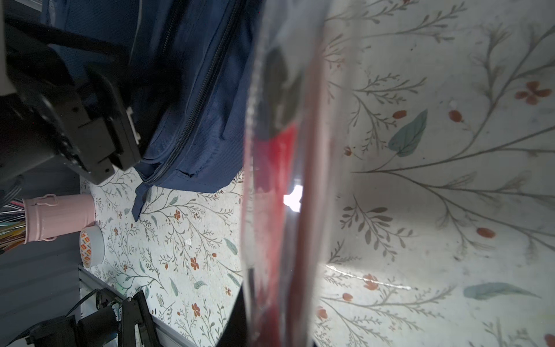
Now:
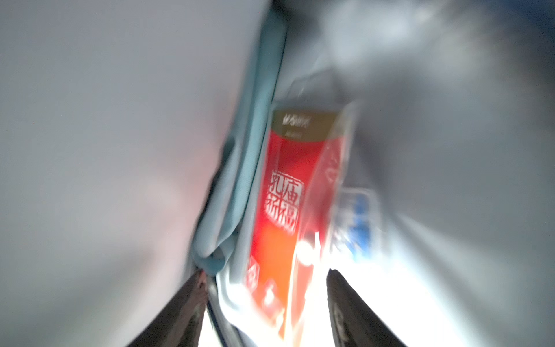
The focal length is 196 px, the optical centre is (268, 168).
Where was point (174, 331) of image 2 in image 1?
on the gripper
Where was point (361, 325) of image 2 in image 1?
on the gripper
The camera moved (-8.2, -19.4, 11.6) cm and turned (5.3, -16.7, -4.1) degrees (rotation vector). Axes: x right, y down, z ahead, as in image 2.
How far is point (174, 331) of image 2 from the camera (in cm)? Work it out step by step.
Match in image 1: it moves with the camera, so can't triangulate
Depth by eye ≈ 6.1 cm
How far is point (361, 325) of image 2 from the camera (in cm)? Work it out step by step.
Match in image 1: it moves with the camera, so can't triangulate
Depth by eye ≈ 6.2 cm
